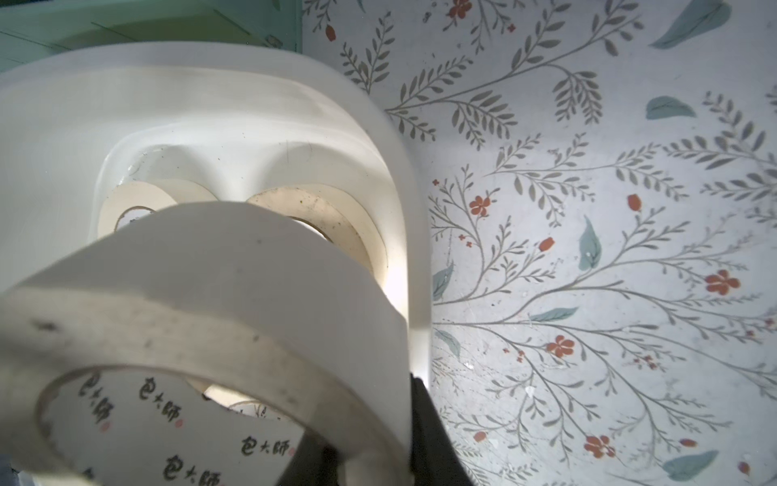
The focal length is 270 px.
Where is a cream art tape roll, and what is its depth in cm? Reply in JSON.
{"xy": [139, 198], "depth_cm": 21.3}
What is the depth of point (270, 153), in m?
0.211
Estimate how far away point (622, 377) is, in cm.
18.0
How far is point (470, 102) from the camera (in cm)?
17.2
